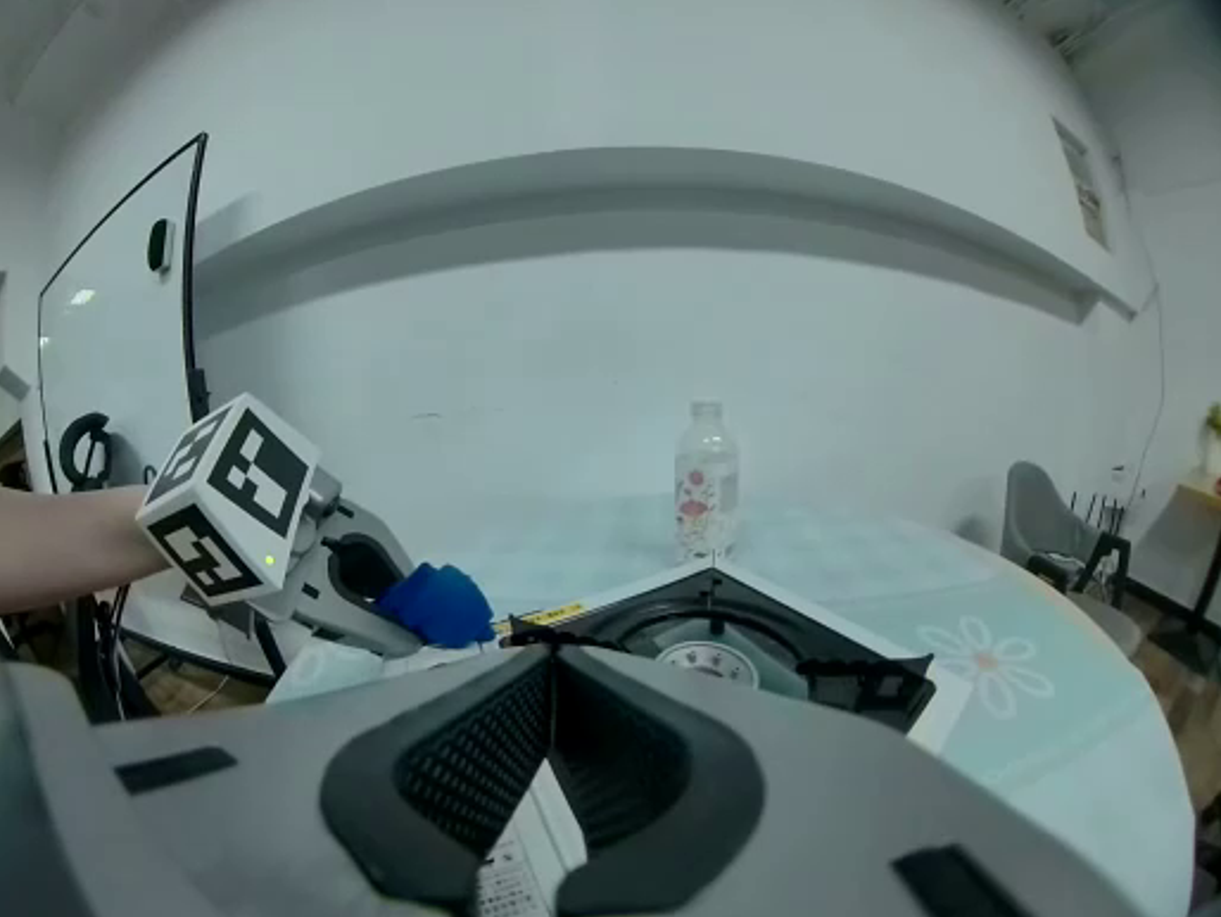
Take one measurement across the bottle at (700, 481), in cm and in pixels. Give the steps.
Actual span ≈ 7.8 cm
Edges: (675, 481), (737, 481)
Span in the image = 737 - 675 = 62 px
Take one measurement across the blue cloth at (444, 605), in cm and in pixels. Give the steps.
Actual span ≈ 5.3 cm
Edges: (422, 637), (467, 575)
Span in the image = √((467 - 422)² + (637 - 575)²) = 77 px
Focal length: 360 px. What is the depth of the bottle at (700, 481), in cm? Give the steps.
Depth = focal length · actual span / span in the image = 360 · 7.8 / 62 = 45.3 cm
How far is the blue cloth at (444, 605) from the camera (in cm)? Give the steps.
Depth = focal length · actual span / span in the image = 360 · 5.3 / 77 = 24.8 cm
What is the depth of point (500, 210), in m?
0.717
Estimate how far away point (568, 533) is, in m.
0.667
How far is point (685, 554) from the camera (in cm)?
46.1
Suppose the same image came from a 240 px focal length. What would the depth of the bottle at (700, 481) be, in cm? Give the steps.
Depth = focal length · actual span / span in the image = 240 · 7.8 / 62 = 30.2 cm
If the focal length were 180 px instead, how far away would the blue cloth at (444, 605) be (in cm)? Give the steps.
Depth = focal length · actual span / span in the image = 180 · 5.3 / 77 = 12.4 cm
